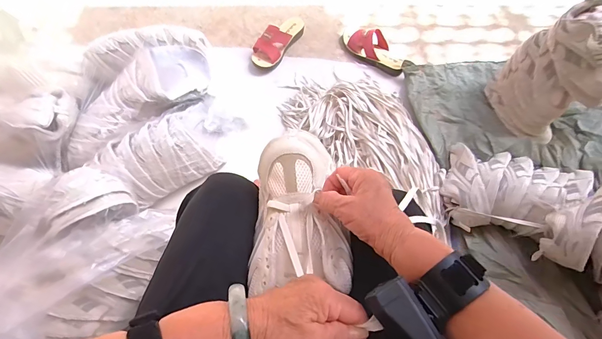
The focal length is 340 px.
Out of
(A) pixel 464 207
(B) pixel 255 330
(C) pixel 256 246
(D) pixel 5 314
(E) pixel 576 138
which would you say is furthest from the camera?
(E) pixel 576 138

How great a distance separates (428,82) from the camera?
1003 mm

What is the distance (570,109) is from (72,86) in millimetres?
1367

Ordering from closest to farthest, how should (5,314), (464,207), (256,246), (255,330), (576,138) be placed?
(255,330) < (256,246) < (5,314) < (464,207) < (576,138)

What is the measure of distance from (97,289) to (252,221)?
456 mm

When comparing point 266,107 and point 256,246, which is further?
point 266,107

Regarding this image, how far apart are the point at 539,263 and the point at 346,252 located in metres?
0.670

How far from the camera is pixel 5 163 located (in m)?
0.738

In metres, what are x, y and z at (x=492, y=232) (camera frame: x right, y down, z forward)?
(0.472, 0.157, 0.833)

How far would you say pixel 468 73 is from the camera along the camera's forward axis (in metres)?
1.069

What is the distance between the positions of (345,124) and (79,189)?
61.6cm

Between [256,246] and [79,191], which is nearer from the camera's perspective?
[256,246]

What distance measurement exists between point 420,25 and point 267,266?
1.119m

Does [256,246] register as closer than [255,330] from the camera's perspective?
No

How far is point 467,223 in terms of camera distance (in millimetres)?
790

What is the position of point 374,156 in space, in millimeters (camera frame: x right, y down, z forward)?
(185, -32, 846)

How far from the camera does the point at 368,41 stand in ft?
3.422

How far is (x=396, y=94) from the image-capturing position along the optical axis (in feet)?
3.332

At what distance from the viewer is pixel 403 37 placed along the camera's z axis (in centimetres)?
114.6

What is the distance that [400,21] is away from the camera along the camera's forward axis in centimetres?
119.5

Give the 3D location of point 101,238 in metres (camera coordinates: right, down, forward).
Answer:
(-0.381, 0.132, 0.647)

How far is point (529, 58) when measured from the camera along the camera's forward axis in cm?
87.5

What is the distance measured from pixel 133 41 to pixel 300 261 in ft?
2.627
